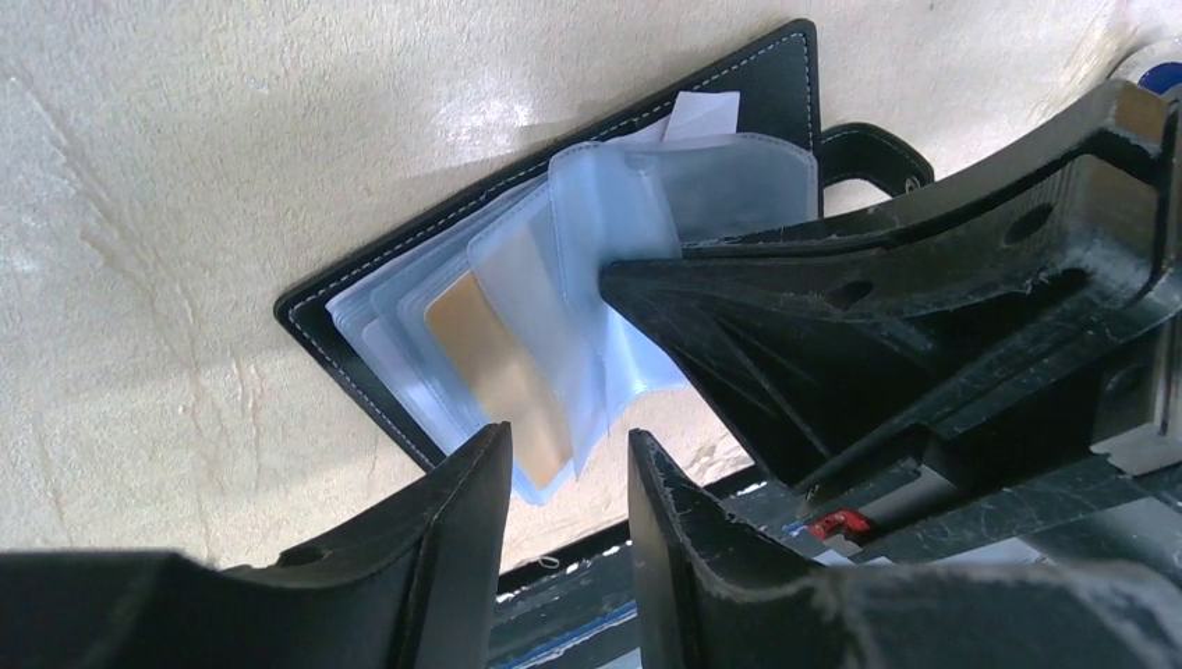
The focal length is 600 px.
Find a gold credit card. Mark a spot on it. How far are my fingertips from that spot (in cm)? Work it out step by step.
Where the fingertips would meet: at (568, 438), depth ≈ 14.8 cm
Gold credit card: at (519, 400), depth ≈ 17.3 cm
Forward = object depth - fingertip depth = 17.3 - 14.8 = 2.5 cm
Right of the fingertips ≈ -1.5 cm
Down from the fingertips ≈ -0.7 cm
Total distance = √(forward² + right² + down²) = √(2.5² + (-1.5)² + (-0.7)²) = 3.0 cm
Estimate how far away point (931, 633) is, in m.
0.030
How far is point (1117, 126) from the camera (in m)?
0.093
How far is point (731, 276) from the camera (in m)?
0.144
